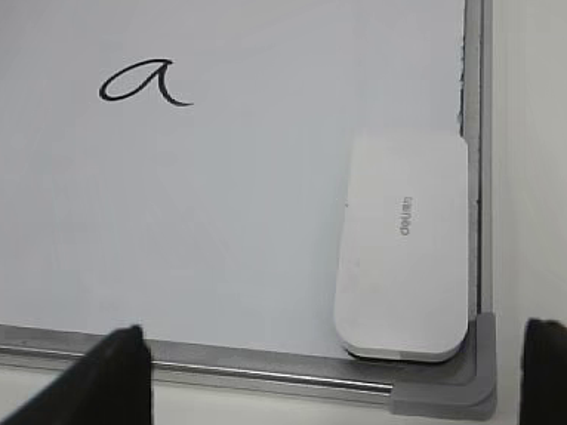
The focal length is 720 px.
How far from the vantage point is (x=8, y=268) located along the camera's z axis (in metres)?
0.382

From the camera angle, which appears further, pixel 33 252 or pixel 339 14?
pixel 339 14

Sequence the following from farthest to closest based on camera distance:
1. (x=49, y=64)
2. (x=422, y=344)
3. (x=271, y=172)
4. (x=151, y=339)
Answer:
(x=49, y=64), (x=271, y=172), (x=151, y=339), (x=422, y=344)

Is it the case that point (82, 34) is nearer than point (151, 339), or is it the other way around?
point (151, 339)

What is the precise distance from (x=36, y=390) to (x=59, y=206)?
10.2cm

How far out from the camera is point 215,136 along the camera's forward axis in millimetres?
422

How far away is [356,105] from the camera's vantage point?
427 millimetres

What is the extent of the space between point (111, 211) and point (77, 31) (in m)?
0.154

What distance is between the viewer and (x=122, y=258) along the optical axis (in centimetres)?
37.8

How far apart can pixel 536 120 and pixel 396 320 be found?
0.172 metres

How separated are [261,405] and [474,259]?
12.4cm

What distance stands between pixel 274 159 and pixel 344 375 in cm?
13.8

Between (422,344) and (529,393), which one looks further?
(422,344)

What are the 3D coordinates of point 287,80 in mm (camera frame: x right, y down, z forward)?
(3, -80, 444)

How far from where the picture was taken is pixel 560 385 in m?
0.099

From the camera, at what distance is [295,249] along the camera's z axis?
0.370 metres

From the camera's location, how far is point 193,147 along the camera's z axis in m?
0.419

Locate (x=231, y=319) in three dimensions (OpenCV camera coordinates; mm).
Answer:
(-25, 51, 351)

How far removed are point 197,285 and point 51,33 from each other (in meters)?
0.226

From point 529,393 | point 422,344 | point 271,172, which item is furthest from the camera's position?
point 271,172

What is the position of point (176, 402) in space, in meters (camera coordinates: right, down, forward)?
(-0.048, 0.086, 0.333)

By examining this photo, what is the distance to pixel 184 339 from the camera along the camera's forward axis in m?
0.347

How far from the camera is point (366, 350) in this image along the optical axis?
0.307m
